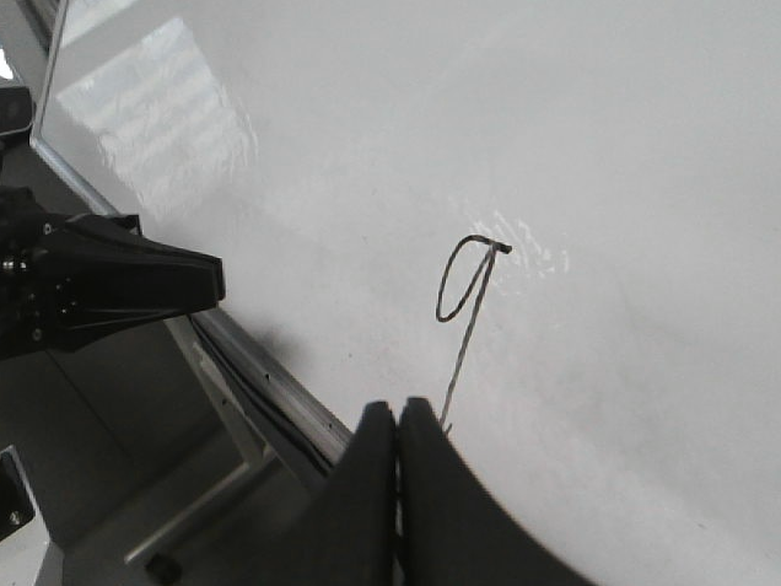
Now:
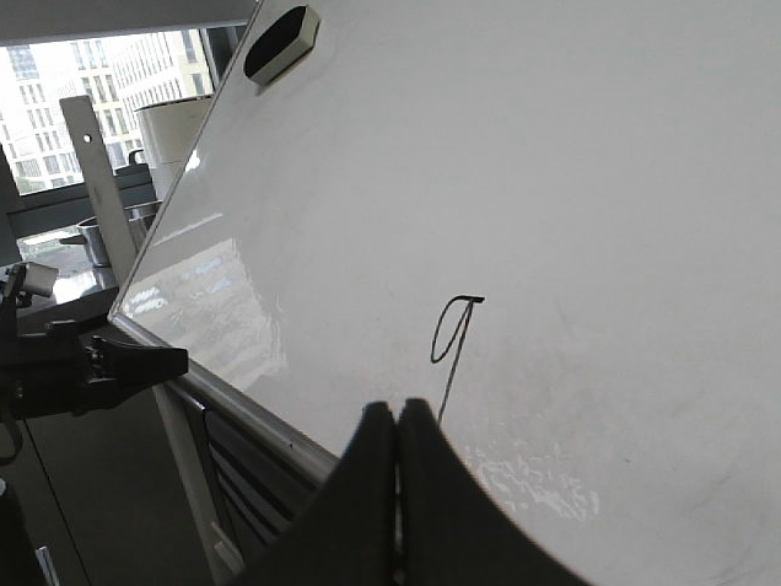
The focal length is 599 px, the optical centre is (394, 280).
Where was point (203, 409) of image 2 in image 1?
hidden
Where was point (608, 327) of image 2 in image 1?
[695, 340]
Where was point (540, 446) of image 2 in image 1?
[582, 473]
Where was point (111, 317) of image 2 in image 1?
[34, 143]
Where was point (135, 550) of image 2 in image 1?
[118, 356]
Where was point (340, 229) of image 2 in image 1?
[306, 87]
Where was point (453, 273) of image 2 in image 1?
[468, 198]
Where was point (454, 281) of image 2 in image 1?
[469, 209]
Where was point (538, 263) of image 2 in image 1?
[595, 215]
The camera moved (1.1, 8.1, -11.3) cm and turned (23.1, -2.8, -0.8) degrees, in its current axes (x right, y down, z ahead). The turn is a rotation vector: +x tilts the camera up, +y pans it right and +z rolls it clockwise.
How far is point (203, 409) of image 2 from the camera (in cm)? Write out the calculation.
Same point in image 1: hidden, so can't triangulate
Depth ≈ 58.8 cm
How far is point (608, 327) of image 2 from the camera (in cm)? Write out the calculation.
Same point in image 1: (695, 340)
Lens distortion: small
With the camera's turn undone = (695, 340) rotated by (-23.1, 2.8, 0.8) degrees = (776, 621)
Parallax in y = 621 − 327 = 294 px
Pixels from centre = 621 − 280 = 341 px
Depth = (focal length × move down − pixels from centre × move ahead) ÷ parallax = (599 × 8.1 − 341 × (-11.3)) ÷ 294 = (4851.9 − (-3853.3)) ÷ 294 = 8705.2 ÷ 294 = 29.6 cm
